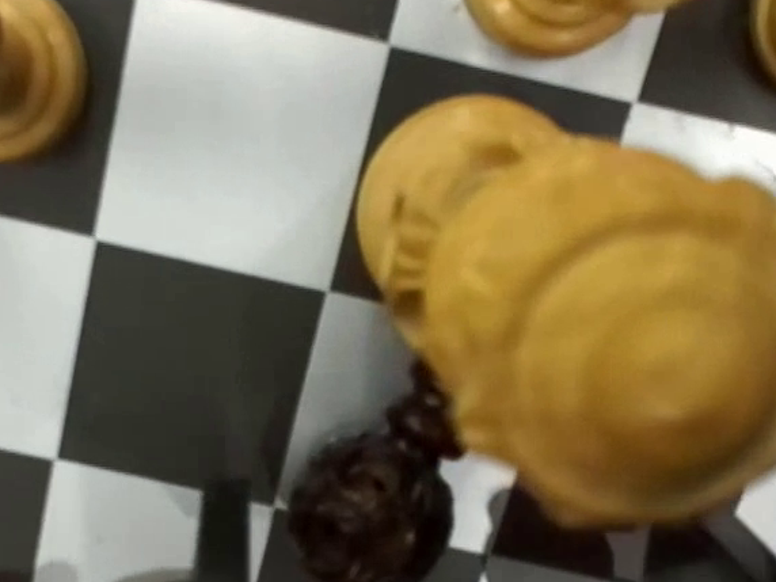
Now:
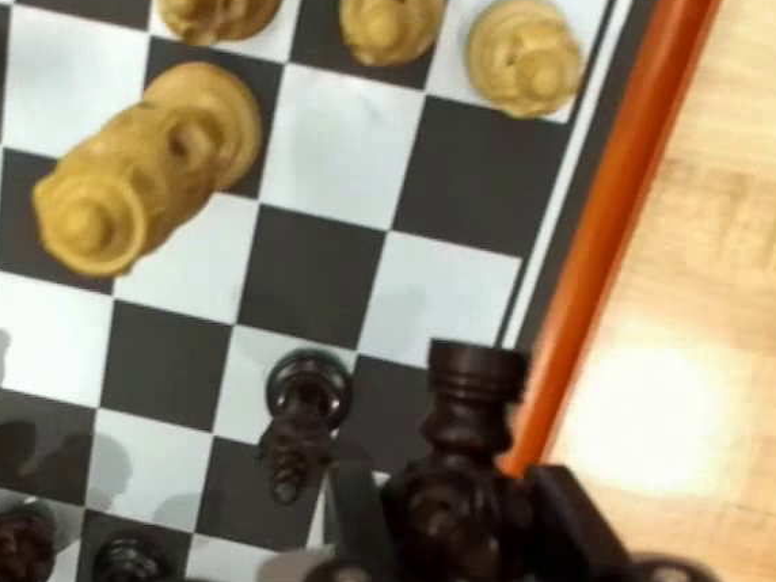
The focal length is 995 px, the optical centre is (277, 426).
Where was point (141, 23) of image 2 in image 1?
[378, 27]
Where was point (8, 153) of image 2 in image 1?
[106, 253]
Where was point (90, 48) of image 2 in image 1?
[276, 68]
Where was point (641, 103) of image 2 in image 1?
out of view
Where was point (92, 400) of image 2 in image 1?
out of view
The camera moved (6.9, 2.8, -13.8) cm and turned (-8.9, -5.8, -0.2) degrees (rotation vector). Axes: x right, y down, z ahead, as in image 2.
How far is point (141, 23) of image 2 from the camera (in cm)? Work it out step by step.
Same point in image 1: (378, 27)
Lens distortion: small
Without the rotation = (378, 27) rotated by (8.9, 5.8, 0.2) degrees = (496, -174)
Parallax in x = 496 - 141 = 355 px
Pixels from centre = 496 - 277 = 219 px
Depth = (focal length * move right - pixels from centre * move ahead) / parallax = (995 * 6.9 - 219 * (-13.8)) / 355 = (6865.5 - (-3022.2)) / 355 = 9887.7 / 355 = 27.9 cm
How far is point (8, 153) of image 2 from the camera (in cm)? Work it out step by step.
Same point in image 1: (106, 253)
Lens distortion: small
Without the rotation = (106, 253) rotated by (8.9, 5.8, 0.2) degrees = (205, 91)
Parallax in x = 205 - 8 = 197 px
Pixels from centre = 205 - 277 = -72 px
Depth = (focal length * move right - pixels from centre * move ahead) / parallax = (995 * 6.9 - (-72) * (-13.8)) / 197 = (6865.5 - 993.6) / 197 = 5871.9 / 197 = 29.8 cm
